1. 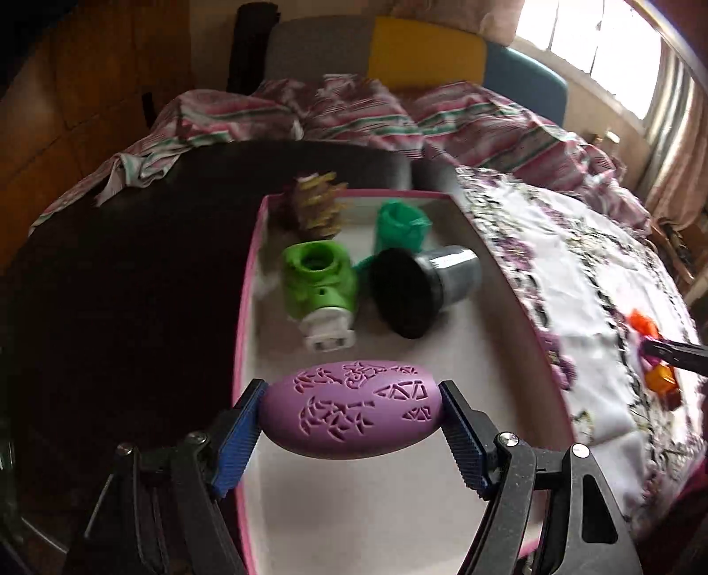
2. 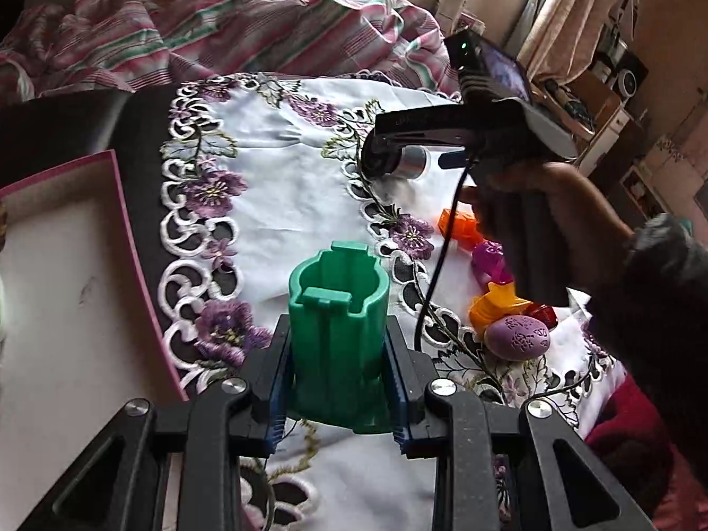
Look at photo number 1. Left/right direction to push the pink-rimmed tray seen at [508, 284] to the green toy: left.
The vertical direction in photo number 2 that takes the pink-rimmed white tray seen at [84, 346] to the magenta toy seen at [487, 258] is up.
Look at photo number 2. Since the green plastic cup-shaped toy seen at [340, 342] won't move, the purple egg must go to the left in the image to meet it.
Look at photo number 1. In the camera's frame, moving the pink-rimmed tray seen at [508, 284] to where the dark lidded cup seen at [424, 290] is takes 7.7cm to the left, 0.8cm down and 2.6cm back.
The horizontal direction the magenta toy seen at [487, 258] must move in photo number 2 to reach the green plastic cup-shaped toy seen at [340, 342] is left.
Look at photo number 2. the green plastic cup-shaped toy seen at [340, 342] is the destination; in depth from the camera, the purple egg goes closer
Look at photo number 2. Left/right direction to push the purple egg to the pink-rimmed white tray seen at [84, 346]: left.
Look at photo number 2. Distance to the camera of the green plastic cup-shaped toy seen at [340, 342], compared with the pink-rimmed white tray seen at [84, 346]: closer.
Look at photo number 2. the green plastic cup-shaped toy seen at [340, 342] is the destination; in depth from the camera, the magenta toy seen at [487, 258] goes closer
